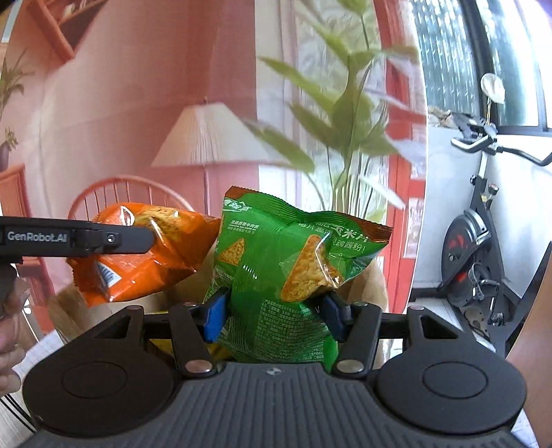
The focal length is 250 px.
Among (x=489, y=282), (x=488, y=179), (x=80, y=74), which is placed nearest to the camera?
(x=80, y=74)

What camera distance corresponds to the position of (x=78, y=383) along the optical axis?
39 millimetres

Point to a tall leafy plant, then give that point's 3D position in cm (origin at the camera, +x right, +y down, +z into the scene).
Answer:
[345, 114], at (14.4, -22.9, 46.7)

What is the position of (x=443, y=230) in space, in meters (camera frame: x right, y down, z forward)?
(1.025, 0.009, 1.312)

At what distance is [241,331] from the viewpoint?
12.0 cm

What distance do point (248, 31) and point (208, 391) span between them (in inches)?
22.09

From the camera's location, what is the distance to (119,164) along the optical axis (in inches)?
18.49

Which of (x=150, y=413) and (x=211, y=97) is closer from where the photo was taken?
(x=150, y=413)

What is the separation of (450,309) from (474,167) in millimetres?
840

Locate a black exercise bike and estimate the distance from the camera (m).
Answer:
[475, 248], 0.865 m

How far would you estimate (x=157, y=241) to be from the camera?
184 mm

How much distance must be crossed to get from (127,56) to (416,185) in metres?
0.707

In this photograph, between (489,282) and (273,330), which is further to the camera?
(489,282)

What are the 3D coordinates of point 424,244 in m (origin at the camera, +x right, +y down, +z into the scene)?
(0.925, 0.099, 1.377)

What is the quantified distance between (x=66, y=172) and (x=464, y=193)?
1801 millimetres

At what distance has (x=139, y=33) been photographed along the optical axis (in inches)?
15.03

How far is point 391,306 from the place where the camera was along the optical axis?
0.597 meters

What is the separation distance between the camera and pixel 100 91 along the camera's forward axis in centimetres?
41.4

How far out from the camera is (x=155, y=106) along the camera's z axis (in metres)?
0.440
